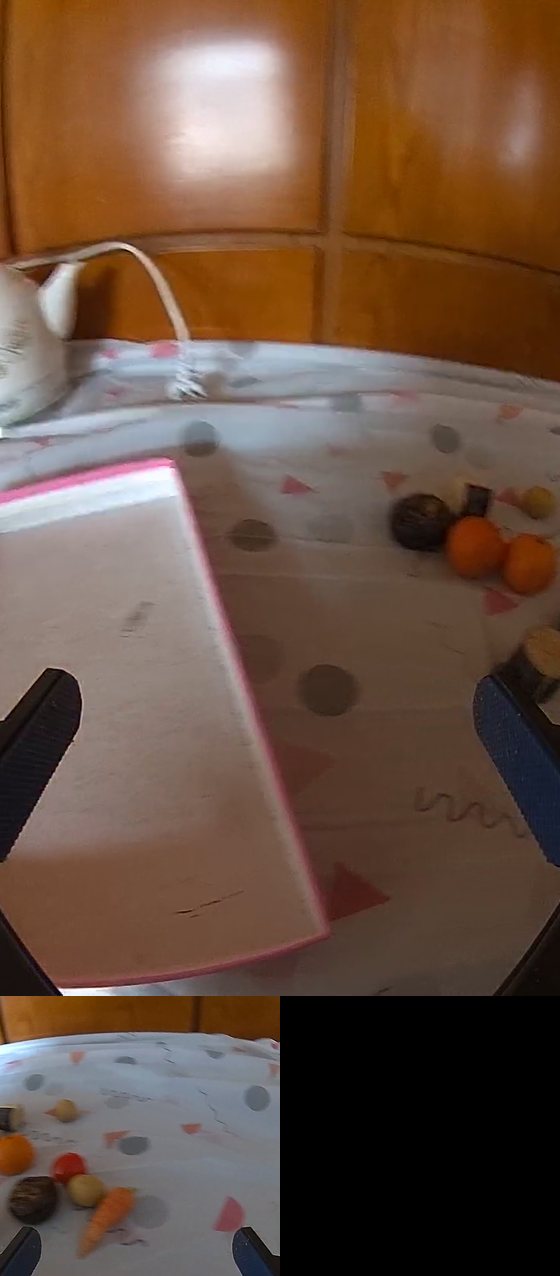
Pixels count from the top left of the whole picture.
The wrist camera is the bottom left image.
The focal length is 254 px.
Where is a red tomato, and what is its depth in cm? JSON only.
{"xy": [68, 1166], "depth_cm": 20.4}
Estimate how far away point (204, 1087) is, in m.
0.289
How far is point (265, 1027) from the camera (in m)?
0.422
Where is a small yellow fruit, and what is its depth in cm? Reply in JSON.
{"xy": [64, 1110], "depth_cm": 27.3}
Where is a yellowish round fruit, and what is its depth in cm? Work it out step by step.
Location: (85, 1190)
Endpoints: (86, 1175), (86, 1207)
Span in the image = 1207 - 1175 = 32 px
Actual span ~ 2.5 cm
Distance from the camera = focal length * actual span / span in the image = 254 * 2.5 / 32 = 19.8 cm
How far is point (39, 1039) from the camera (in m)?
0.424
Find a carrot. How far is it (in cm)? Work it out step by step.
Location: (107, 1218)
Endpoints: (78, 1245), (132, 1188)
Span in the image = sqrt((132 - 78)**2 + (1245 - 1188)**2) = 79 px
Actual span ~ 5.8 cm
Distance from the camera = focal length * actual span / span in the image = 254 * 5.8 / 79 = 18.6 cm
